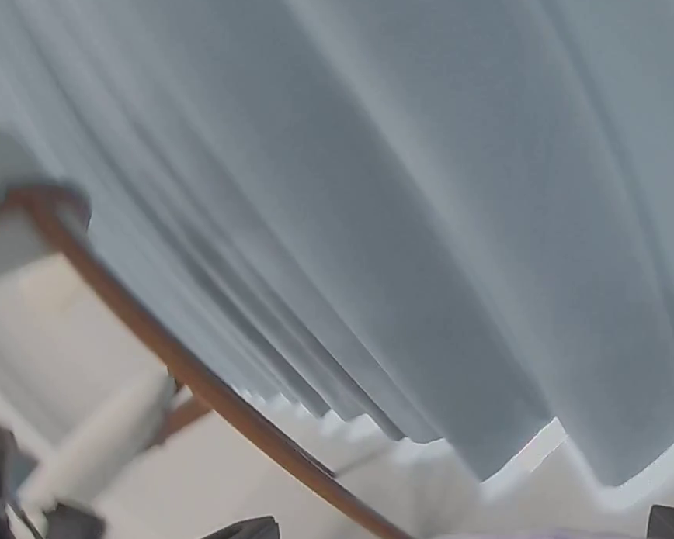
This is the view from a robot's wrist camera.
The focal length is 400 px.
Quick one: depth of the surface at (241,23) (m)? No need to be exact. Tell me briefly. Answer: The camera is separated from the surface at (241,23) by 0.39 m.
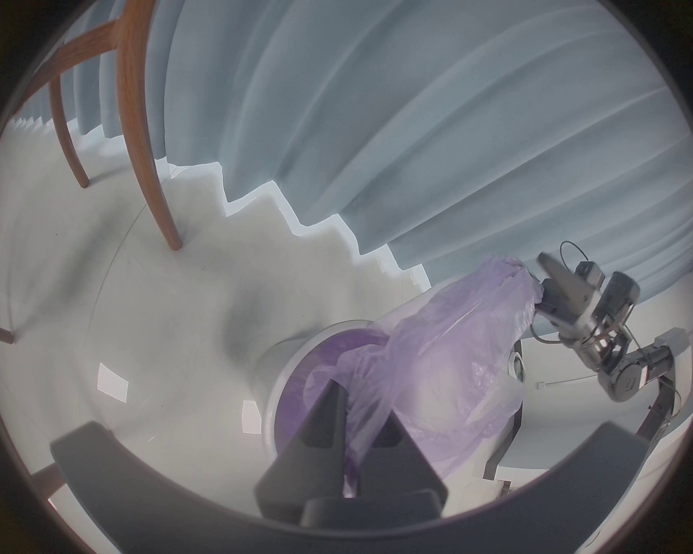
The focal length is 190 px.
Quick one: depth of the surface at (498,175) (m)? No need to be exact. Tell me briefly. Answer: The camera is separated from the surface at (498,175) by 0.25 m.
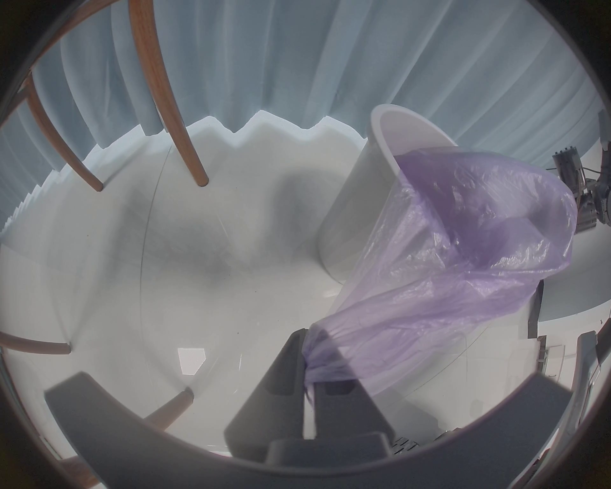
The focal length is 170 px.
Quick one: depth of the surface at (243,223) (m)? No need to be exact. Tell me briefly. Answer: The camera is separated from the surface at (243,223) by 0.31 m.
